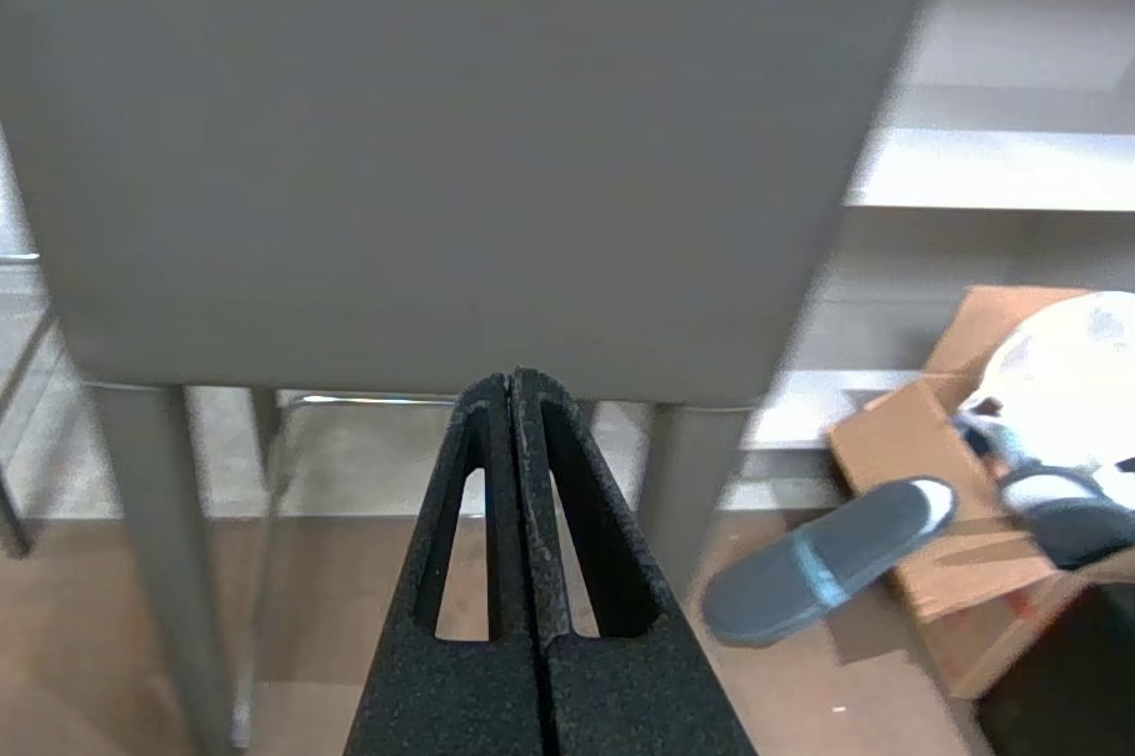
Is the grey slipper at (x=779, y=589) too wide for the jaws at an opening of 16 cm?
no

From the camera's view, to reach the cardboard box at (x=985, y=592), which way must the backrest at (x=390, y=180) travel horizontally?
right

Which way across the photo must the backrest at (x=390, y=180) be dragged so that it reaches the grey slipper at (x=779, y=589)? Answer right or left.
right

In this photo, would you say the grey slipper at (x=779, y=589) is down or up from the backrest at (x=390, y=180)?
down

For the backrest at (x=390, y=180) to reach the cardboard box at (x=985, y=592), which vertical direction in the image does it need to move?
down

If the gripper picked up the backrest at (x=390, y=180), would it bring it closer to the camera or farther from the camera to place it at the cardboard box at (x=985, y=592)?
farther

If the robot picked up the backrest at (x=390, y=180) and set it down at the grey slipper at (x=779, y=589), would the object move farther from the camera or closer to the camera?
farther

